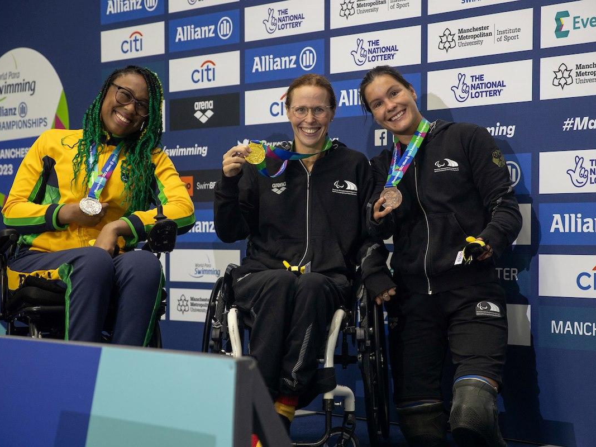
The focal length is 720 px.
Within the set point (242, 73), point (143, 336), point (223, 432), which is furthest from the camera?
point (242, 73)

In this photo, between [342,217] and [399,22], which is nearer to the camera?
[342,217]

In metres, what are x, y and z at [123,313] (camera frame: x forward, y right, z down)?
(2.57, -0.62, 0.32)

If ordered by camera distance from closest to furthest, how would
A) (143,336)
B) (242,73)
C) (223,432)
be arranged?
1. (223,432)
2. (143,336)
3. (242,73)

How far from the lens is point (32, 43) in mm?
4872

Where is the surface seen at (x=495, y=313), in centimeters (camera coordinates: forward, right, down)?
(279, 76, 35)

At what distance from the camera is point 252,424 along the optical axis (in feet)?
4.60

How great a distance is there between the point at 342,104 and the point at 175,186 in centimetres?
111

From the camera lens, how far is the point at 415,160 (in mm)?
3020

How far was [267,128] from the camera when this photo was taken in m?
3.93

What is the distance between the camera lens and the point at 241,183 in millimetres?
3022

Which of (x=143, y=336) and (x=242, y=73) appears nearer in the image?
(x=143, y=336)

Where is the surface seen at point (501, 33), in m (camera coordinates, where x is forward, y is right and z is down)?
(3.24, 0.91, -0.85)

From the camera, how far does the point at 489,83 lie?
327 cm

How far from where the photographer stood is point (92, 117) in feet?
9.92

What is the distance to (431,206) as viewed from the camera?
2921 mm

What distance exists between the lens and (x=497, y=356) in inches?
108

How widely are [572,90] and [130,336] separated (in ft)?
6.78

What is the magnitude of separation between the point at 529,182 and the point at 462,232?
0.53 metres

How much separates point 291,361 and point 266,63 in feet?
6.57

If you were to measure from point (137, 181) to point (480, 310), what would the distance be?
1.46 m

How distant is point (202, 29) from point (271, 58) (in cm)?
52

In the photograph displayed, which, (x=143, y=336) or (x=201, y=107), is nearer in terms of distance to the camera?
(x=143, y=336)
